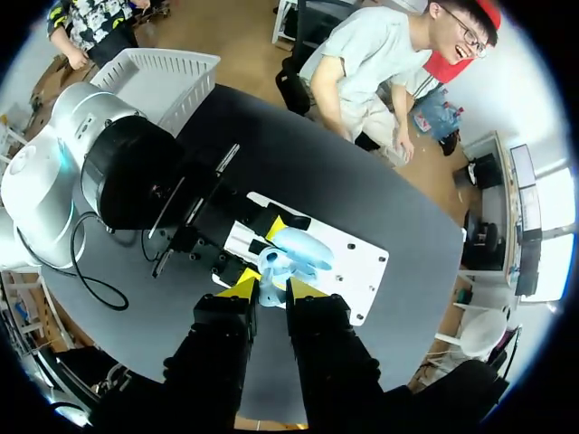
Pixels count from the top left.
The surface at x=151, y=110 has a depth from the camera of 305 millimetres.
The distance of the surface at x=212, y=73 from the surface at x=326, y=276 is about 430 millimetres.
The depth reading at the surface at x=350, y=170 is 355 millimetres.
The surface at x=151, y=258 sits 266 millimetres from the camera.
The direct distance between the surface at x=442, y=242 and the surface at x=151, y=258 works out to 684 millimetres.
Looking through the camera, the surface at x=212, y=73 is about 281 millimetres away.
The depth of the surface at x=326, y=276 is 307 millimetres.
